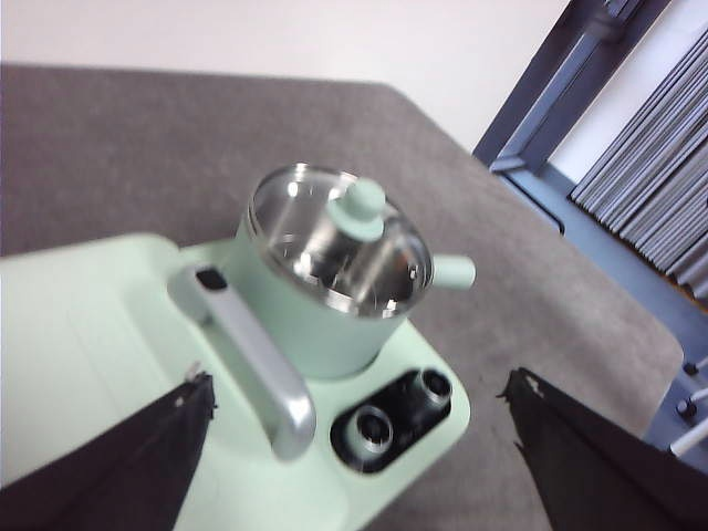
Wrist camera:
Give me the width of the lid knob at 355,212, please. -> Roughly 4.2 centimeters
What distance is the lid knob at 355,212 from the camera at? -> Roughly 37.1 centimeters
